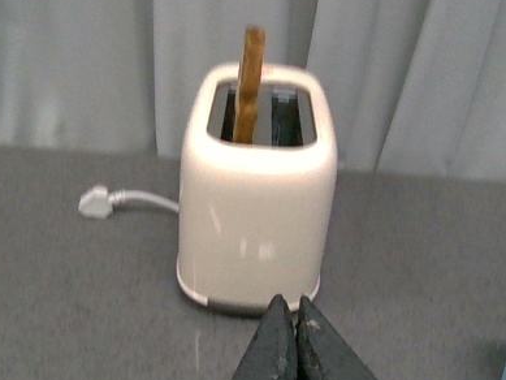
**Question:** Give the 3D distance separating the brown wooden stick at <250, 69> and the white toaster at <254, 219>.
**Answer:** 11.4 centimetres

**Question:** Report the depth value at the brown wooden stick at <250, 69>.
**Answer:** Close to 38.3 centimetres.

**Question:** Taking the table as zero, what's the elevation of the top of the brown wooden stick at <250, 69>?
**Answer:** Its top is 23.7 centimetres up.

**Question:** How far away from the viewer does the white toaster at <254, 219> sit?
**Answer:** It's 41.0 centimetres away.

